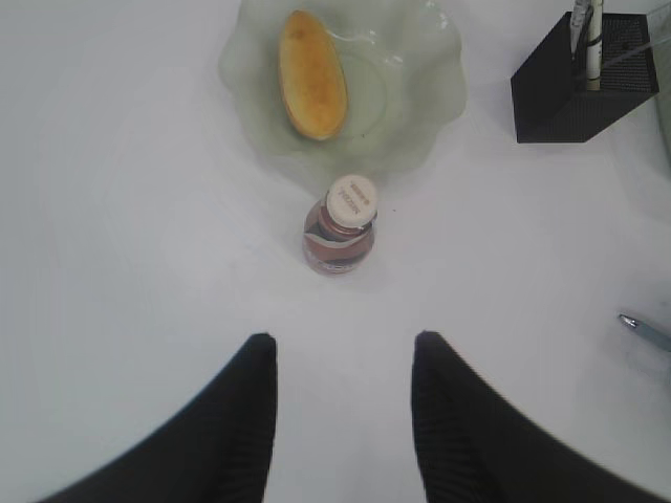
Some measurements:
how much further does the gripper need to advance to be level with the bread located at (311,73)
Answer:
Looks like 35.9 centimeters.
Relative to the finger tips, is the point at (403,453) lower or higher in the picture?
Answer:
In the picture, the point at (403,453) appears lower than the finger tips.
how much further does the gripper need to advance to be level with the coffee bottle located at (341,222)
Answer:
Looks like 20.2 centimeters.
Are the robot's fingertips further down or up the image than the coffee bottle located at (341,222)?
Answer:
In the image, the robot's fingertips appear further down.
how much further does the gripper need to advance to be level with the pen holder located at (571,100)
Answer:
Looks like 33.9 centimeters.
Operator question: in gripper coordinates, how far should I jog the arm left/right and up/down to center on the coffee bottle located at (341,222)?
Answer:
It's 0.1 centimeters to the left and 3.6 centimeters down in the gripper's frame.
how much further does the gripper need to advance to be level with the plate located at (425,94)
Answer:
Looks like 40.3 centimeters.
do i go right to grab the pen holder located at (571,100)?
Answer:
Yes.
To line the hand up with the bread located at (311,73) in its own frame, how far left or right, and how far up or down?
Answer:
To center the bread located at (311,73) on the tool axis, the gripper moves 2.5 centimeters to the left and 4.2 centimeters up.
